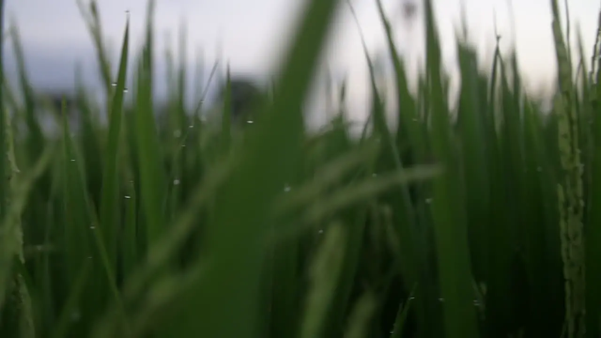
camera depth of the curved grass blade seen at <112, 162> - 25 in
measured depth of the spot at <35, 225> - 31 in
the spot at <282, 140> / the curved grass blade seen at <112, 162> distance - 11 in
